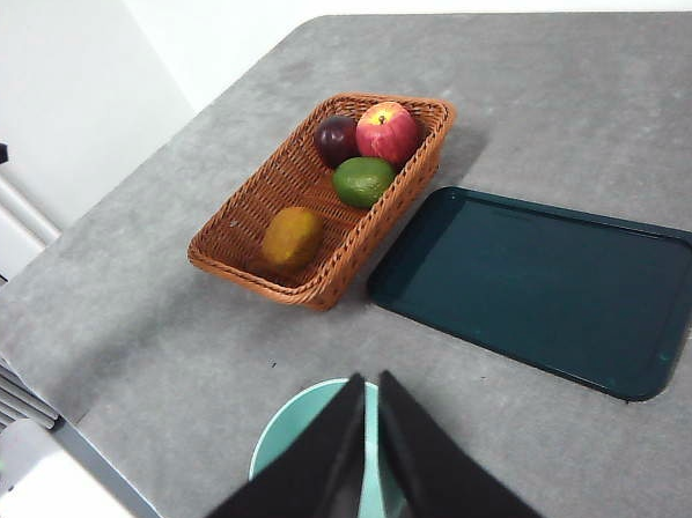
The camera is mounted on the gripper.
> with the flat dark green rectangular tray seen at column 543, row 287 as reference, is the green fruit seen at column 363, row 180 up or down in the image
Up
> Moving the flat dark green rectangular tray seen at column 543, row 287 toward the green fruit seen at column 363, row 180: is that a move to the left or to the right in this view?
Left
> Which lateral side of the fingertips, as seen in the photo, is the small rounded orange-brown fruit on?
Left
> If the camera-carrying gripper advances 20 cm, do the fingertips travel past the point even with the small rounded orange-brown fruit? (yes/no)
No
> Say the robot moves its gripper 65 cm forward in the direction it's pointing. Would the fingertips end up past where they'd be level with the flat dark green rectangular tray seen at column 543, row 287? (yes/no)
Yes
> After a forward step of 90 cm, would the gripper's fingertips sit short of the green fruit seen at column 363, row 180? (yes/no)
No
